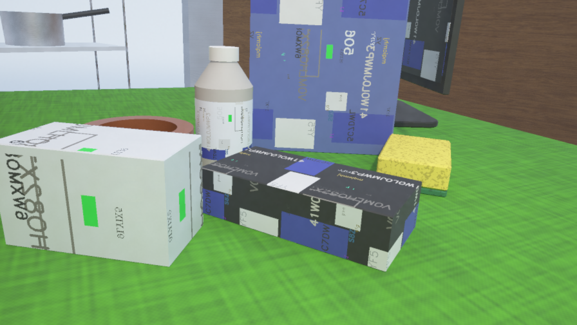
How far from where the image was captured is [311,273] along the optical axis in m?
0.27

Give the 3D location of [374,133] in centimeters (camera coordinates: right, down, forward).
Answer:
(10.5, -3.6, 51.5)

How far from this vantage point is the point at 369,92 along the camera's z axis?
50.0cm

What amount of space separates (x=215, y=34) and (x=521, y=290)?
260.1cm

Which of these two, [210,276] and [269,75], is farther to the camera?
[269,75]

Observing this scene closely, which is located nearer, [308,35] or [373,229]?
[373,229]

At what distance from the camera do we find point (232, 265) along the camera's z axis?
0.27 metres

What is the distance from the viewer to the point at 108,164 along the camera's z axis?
25.2 centimetres

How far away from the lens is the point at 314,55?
19.19 inches

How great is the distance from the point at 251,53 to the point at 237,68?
2.87 inches

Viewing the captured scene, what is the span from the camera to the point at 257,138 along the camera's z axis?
0.52 metres

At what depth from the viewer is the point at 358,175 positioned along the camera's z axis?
1.089 feet

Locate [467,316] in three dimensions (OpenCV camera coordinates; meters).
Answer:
(0.100, 0.086, 0.235)

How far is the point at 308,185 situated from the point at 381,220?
0.06 meters

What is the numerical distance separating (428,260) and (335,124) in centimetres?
25.3

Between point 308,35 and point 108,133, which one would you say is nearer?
point 108,133

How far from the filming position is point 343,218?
0.916 ft
